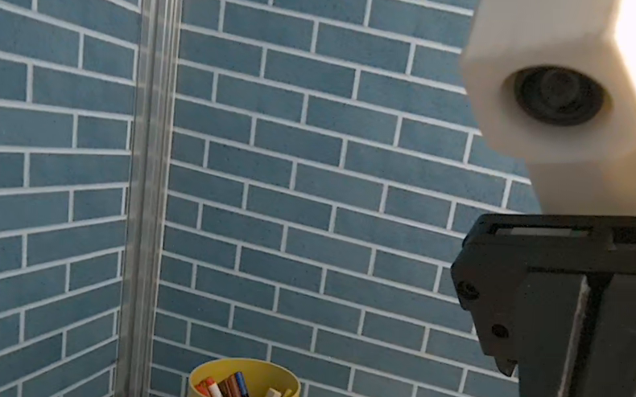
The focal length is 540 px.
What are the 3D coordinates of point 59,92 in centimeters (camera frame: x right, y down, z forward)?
(-25.8, -9.8, 67.3)

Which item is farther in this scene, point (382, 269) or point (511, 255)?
point (382, 269)

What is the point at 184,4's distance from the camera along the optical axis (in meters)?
0.767

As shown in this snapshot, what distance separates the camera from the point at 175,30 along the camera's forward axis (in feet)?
2.526

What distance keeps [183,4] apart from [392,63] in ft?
0.895

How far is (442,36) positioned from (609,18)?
0.598 meters

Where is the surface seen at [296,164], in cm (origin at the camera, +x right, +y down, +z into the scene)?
(-2.0, -3.6, 73.6)

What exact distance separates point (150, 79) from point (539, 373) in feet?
2.352

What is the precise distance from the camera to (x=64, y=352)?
2.422 feet

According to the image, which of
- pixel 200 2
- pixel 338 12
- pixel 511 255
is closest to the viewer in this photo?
pixel 511 255

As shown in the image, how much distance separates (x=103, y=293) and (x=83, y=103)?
23.2 centimetres

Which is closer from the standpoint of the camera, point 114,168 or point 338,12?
point 338,12

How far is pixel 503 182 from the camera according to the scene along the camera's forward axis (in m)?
0.642

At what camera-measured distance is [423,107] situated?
2.199 ft

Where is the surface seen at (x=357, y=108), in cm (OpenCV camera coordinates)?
(5.5, -10.1, 70.0)

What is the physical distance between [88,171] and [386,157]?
0.348 m

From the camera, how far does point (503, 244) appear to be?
15.3 cm

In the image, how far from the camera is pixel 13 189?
63.5 centimetres

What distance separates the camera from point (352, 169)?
71.0 centimetres

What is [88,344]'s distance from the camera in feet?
2.537

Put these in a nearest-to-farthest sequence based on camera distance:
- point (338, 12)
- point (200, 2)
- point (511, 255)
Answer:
point (511, 255)
point (338, 12)
point (200, 2)

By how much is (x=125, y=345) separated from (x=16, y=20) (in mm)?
408
